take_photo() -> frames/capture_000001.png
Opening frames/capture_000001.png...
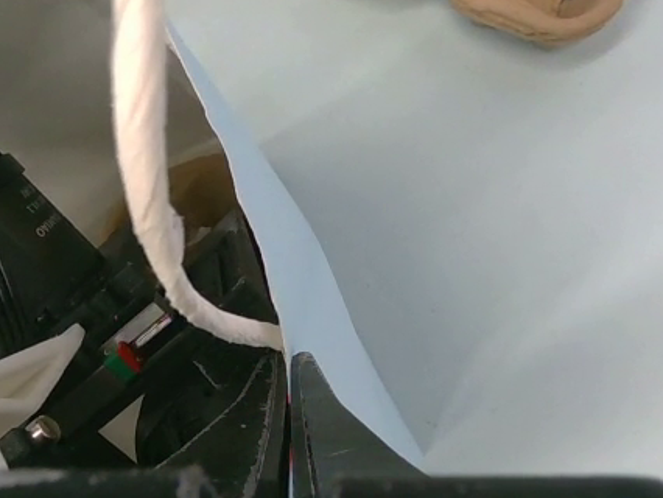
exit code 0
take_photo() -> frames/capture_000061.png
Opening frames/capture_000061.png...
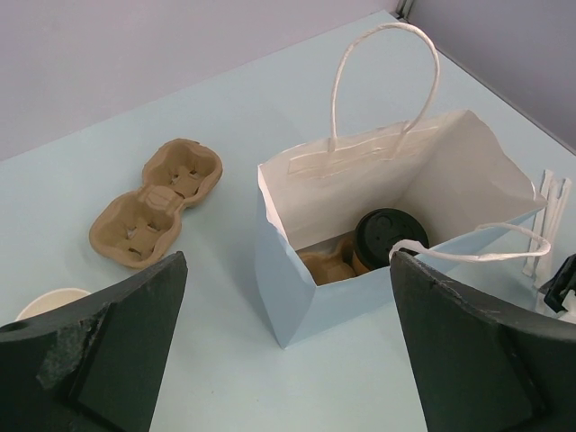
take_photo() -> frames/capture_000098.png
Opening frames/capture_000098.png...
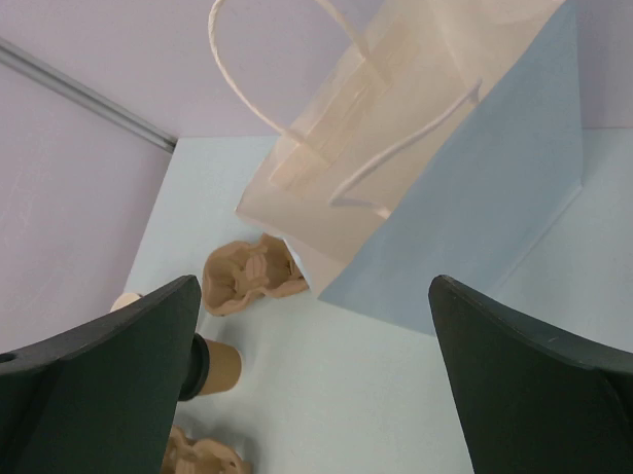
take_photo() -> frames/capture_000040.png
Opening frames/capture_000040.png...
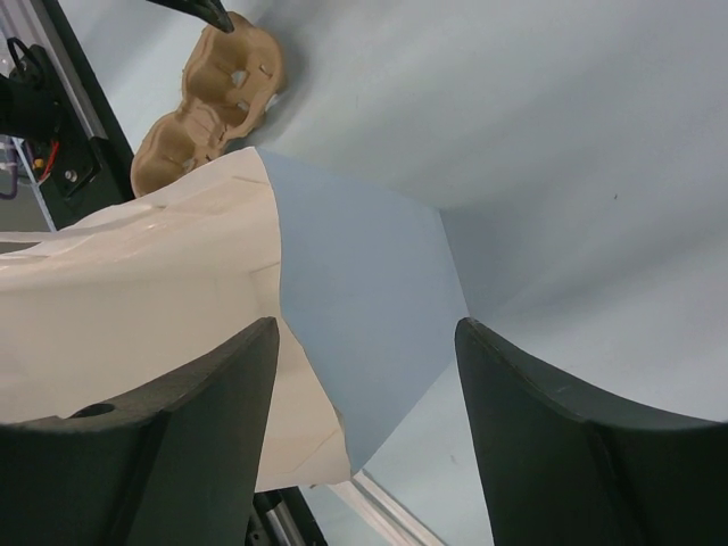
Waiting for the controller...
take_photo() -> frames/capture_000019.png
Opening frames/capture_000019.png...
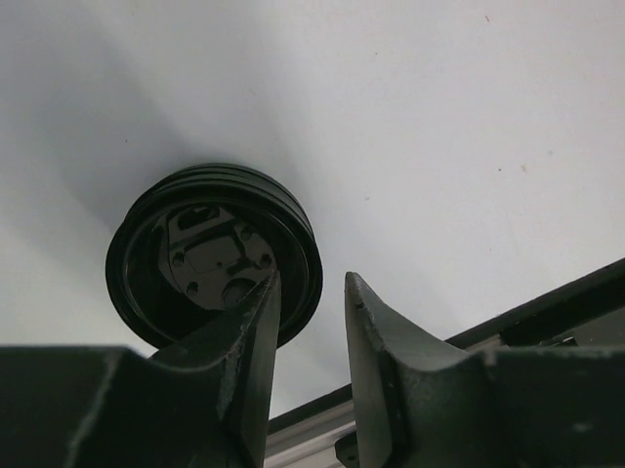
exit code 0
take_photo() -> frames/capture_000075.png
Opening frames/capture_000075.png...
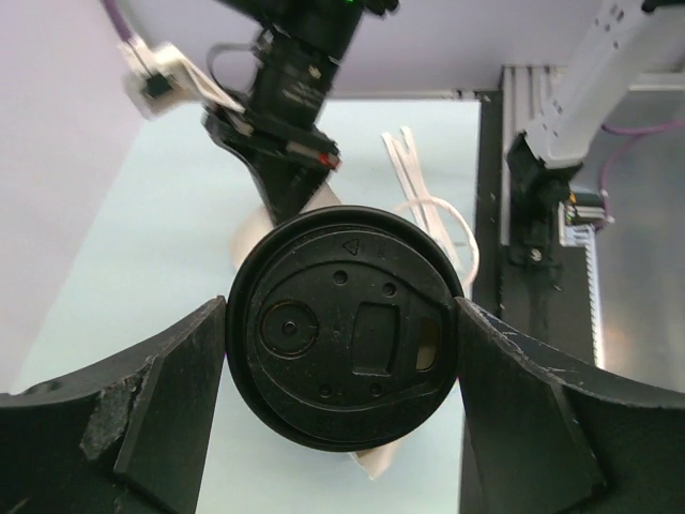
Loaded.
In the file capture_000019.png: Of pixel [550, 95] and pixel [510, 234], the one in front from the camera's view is pixel [550, 95].
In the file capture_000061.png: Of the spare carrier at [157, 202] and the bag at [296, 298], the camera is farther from the spare carrier.
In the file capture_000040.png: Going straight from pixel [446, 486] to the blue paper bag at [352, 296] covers 11.5 in.
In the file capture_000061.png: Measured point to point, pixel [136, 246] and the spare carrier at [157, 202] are 2.7 in apart.
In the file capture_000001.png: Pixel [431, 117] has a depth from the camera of 15.7 in.
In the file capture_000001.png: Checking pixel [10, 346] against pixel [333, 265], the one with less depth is pixel [10, 346].
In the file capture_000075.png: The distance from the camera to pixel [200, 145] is 32.9 in.
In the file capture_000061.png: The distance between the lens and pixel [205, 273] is 19.7 in.
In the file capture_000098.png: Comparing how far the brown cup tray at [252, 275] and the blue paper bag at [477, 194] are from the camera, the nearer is the blue paper bag.
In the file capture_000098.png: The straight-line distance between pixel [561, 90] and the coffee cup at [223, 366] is 19.3 in.
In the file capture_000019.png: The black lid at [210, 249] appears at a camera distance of 6.9 in.
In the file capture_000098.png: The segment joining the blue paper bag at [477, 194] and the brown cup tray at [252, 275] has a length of 14.3 in.
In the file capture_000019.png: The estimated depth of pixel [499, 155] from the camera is 7.7 in.
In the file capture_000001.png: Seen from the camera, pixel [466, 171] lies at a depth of 15.2 in.
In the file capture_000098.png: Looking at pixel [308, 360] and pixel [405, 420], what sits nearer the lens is pixel [405, 420].
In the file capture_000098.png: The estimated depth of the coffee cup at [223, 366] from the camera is 21.6 in.
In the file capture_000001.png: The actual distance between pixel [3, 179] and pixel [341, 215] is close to 9.9 in.
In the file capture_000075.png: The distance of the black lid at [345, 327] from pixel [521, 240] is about 21.5 in.
